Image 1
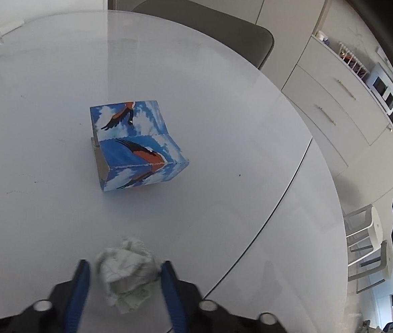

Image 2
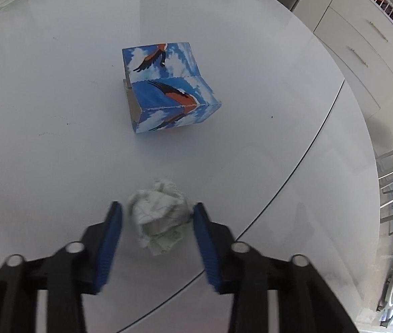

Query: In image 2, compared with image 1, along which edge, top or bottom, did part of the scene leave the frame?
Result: top
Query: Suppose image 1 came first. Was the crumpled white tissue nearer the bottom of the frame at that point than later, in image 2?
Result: yes
